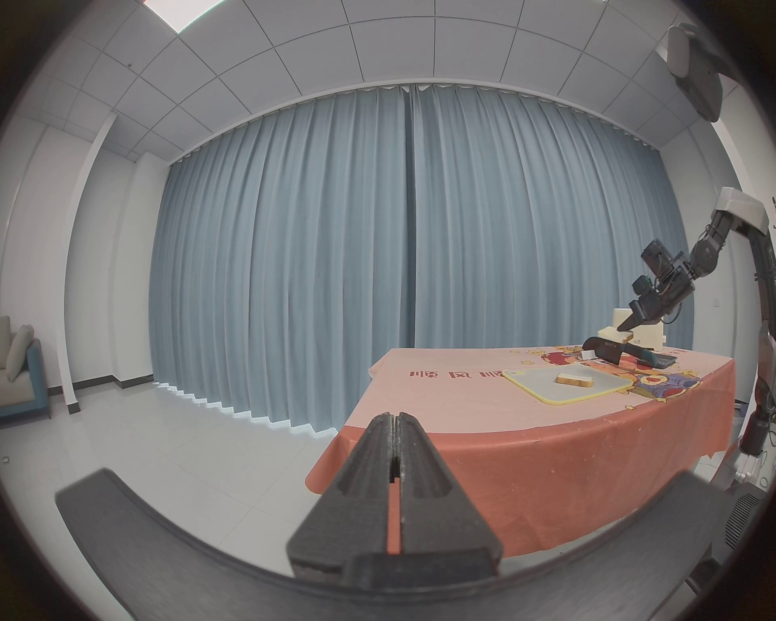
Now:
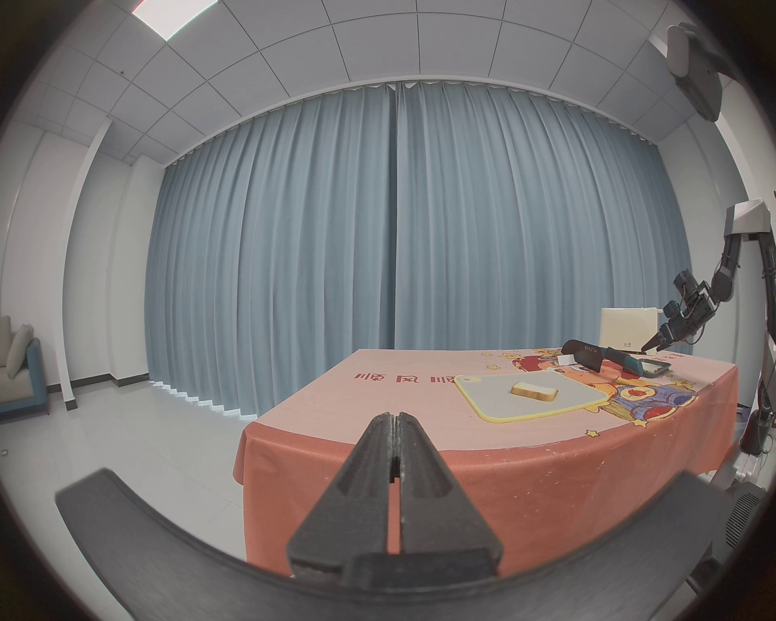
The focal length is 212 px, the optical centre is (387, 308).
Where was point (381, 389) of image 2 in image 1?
[443, 385]
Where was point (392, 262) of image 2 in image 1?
[411, 263]
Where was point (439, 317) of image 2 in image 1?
[457, 317]
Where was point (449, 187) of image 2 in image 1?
[465, 190]
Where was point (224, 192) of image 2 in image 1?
[235, 190]
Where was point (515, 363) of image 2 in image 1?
[544, 358]
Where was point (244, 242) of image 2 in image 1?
[257, 241]
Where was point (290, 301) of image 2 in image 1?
[307, 301]
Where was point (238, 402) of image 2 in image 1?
[249, 404]
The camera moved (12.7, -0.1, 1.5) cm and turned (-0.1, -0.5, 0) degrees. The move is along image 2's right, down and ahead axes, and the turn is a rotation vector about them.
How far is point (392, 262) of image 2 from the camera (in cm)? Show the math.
Same point in image 1: (411, 263)
Lens distortion: small
With the camera's turn undone = (411, 263) rotated by (0.1, 0.5, 0) degrees = (413, 263)
Parallax in x = 413 - 392 = 21 px
Pixels from centre = 413 - 387 = 26 px
Depth = (focal length * move right - pixels from centre * move ahead) / parallax = (212 * 12.7 - 26 * 1.5) / 21 = (2692.4 - 39) / 21 = 2653.4 / 21 = 126.4 cm
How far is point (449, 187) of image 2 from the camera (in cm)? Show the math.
Same point in image 1: (465, 190)
Lens distortion: too large to triangulate
Depth by eye: about 124.3 cm
